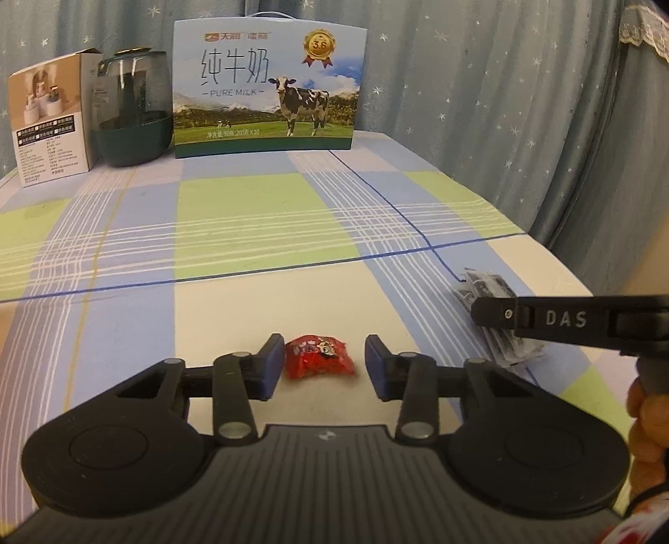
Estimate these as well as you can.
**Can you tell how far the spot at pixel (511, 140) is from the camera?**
Maybe 84.4 centimetres.

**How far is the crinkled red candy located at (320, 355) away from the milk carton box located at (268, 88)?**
approx 37.6 centimetres

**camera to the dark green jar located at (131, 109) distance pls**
It's 32.5 centimetres away.

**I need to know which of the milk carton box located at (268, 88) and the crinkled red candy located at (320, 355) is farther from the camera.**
That's the milk carton box.

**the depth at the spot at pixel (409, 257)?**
Estimated at 26.6 centimetres.

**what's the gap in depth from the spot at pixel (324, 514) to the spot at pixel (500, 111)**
Roughly 75.9 centimetres.

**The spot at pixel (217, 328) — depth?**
About 18.3 centimetres.

